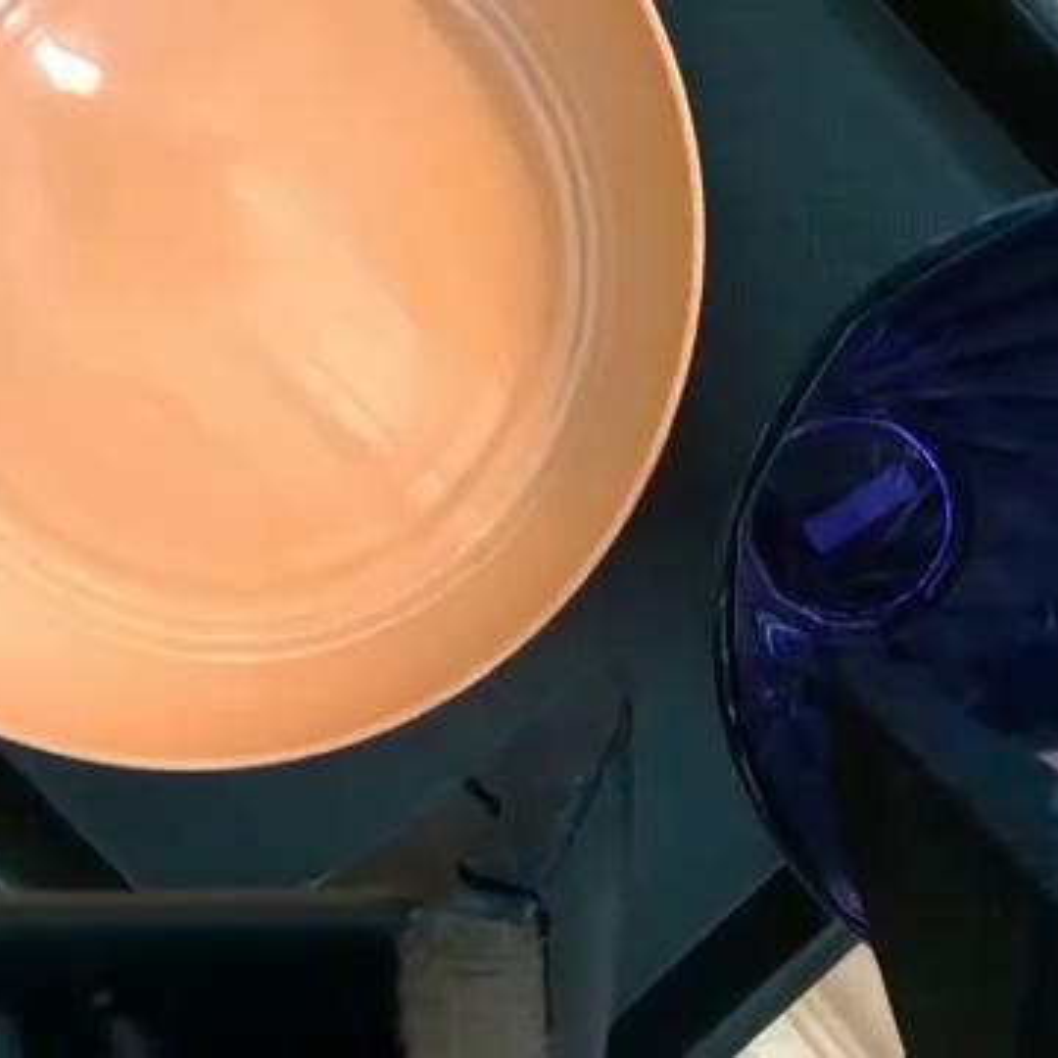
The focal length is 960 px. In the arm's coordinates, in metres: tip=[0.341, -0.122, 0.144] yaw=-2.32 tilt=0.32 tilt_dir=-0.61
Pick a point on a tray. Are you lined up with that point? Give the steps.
Tray: pixel (891, 116)
Spot straight below the gripper: (720, 574)
Error right in the picture ≈ 0.045 m
Error up in the picture ≈ 0.121 m
Picture right, in the arm's axes = (cos(yaw), sin(yaw)) = (cos(-2.32), sin(-2.32)) = (-0.681, -0.732)
Picture up, in the arm's axes = (-sin(yaw), cos(yaw)) = (0.732, -0.681)
Move = error right · picture right + error up · picture up = 0.045 · (-0.681, -0.732) + 0.121 · (0.732, -0.681) = (0.058, -0.115) m
Target = tip + move = (0.341, -0.122) + (0.058, -0.115) = (0.399, -0.237) m
Distance to move = √(0.058² + (-0.115)²) = 0.129 m
Lined up (within 0.02 m)? 0.129 ≥ 0.02, so no
